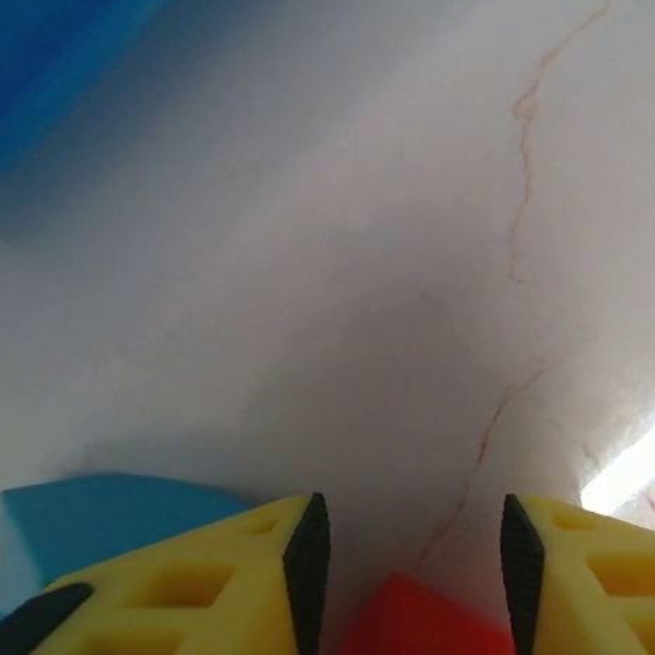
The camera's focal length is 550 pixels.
**For alignment with the shallow translucent blue plastic bin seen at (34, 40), what lateral step should the arm take? Roughly is fine. Don't use digits.**
Left: four centimetres

**How far off is the small bright red plastic brick from the hand's fingertips? Roughly is fine. Don't use digits.**
Two centimetres

